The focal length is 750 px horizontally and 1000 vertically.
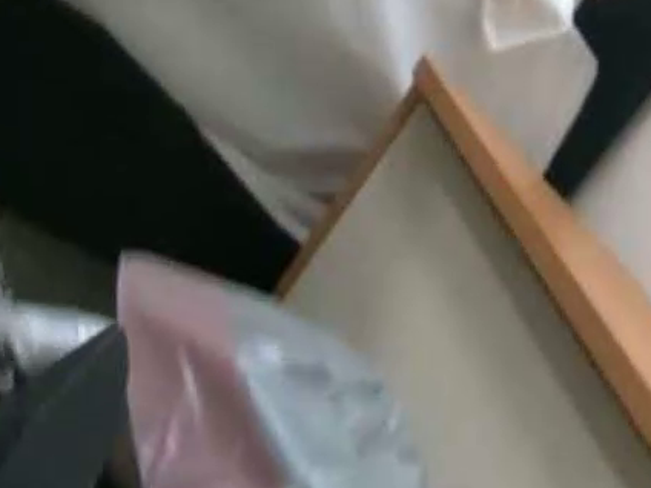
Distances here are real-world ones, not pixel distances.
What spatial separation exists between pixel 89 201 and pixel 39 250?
47 millimetres

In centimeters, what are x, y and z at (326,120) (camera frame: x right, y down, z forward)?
(0.1, -6.5, 52.7)

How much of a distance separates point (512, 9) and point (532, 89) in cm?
8.8

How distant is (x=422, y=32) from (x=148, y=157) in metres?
0.205

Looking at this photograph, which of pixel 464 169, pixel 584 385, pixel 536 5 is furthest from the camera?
pixel 536 5

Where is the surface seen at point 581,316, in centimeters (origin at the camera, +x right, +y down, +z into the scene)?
(11.4, 2.4, 32.7)

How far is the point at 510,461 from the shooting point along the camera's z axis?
0.356m

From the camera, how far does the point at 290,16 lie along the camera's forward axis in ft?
1.563

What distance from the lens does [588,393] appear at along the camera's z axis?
0.333 m

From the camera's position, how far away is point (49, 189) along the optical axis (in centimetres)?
50.0

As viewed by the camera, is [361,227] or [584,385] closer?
[584,385]

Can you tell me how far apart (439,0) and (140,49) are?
21.7cm

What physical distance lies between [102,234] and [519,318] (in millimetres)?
303

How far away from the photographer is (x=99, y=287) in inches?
21.95

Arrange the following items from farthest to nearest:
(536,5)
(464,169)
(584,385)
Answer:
(536,5)
(464,169)
(584,385)

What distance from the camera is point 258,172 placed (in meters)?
0.529

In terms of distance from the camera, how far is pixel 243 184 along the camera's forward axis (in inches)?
20.88

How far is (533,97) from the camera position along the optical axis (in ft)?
2.066

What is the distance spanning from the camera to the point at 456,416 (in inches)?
15.17

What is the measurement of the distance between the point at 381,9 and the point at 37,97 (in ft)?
0.735

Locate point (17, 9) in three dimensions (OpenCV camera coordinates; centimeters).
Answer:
(-17.0, -9.7, 42.4)

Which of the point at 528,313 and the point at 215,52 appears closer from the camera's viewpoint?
the point at 528,313
